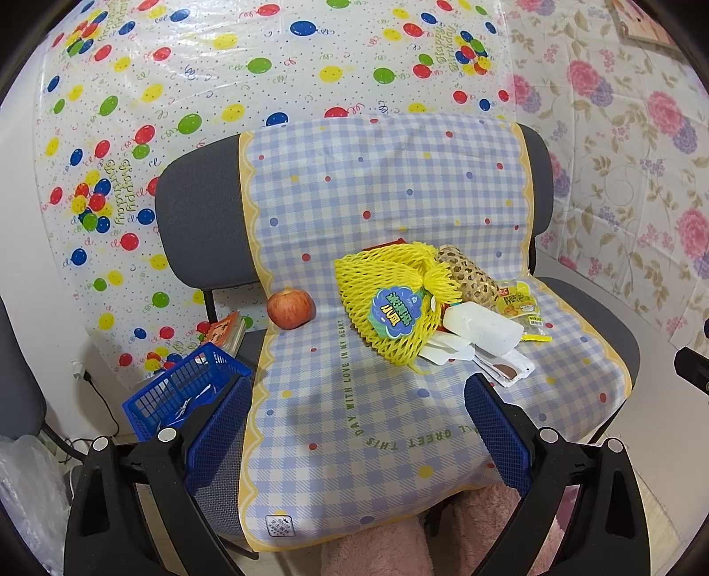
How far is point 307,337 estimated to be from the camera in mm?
449

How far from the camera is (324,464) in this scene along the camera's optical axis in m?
0.254

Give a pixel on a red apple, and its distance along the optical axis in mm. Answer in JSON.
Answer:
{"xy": [290, 308], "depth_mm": 450}

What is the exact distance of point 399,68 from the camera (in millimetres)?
453

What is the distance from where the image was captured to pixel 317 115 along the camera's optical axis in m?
0.468

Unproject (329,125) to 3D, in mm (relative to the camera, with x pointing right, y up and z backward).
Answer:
(-47, 303, -399)

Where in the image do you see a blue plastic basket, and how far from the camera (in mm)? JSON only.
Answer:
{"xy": [177, 395], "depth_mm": 312}

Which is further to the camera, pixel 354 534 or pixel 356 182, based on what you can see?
pixel 356 182

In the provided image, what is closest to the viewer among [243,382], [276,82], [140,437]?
[243,382]

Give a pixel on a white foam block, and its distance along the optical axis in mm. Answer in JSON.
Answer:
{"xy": [481, 328], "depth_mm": 328}

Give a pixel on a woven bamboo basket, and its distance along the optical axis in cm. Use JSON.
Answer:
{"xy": [468, 275], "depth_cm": 42.1}

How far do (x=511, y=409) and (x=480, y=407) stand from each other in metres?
0.015

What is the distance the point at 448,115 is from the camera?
43.6 cm

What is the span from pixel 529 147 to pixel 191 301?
0.857 m

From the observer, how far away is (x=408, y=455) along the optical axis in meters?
0.246

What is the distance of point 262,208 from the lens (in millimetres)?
424

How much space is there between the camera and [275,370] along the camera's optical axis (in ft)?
1.282

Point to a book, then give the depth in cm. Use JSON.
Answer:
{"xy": [226, 330], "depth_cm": 43.4}

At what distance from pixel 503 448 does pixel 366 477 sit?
21.3 cm

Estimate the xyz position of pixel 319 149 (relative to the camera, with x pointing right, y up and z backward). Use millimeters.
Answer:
(-63, 256, -405)

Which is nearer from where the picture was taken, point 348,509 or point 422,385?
point 348,509

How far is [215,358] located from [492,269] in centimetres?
56.1

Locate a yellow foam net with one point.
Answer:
[390, 301]
